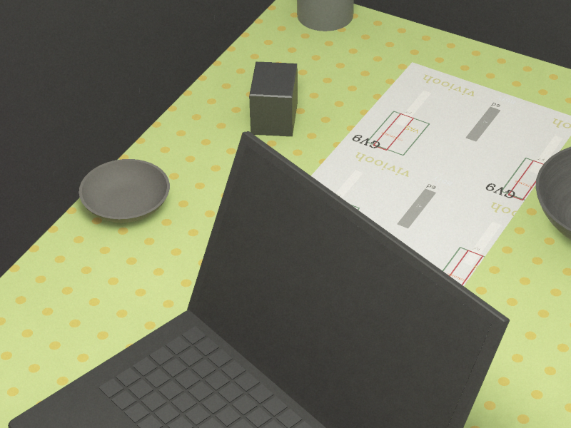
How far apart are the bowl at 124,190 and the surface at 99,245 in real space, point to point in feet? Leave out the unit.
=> 0.3
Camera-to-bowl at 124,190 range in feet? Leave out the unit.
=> 4.8
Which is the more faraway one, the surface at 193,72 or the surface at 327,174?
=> surface at 193,72
